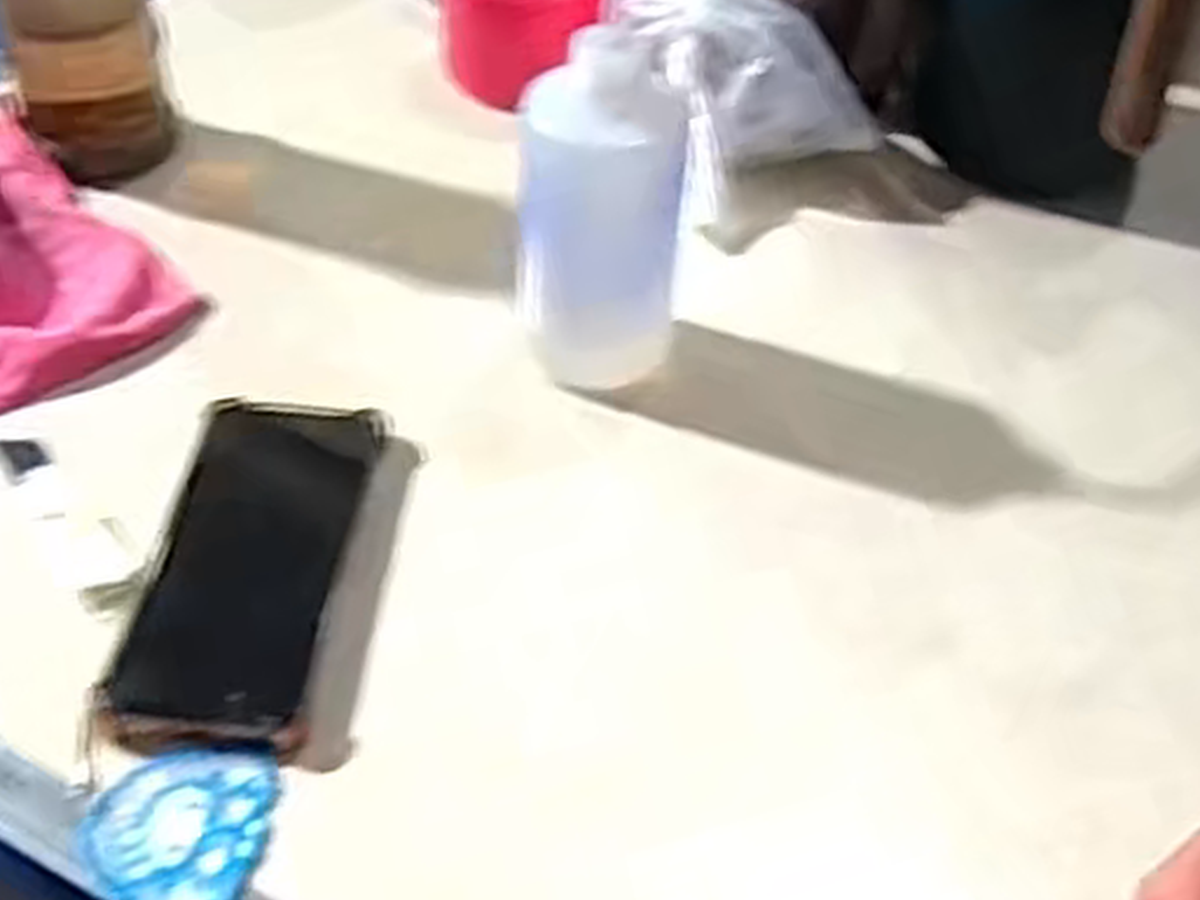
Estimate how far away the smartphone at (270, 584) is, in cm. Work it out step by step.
Edge pixels: (288, 403), (212, 744)
Real span across the view ≈ 13.5 cm
Apparent span = sqrt((288 - 212)^2 + (744 - 403)^2) = 349 px
Focal length ≈ 1440 px
Depth = focal length * real span / apparent span = 1440 * 13.5 / 349 = 55.7 cm
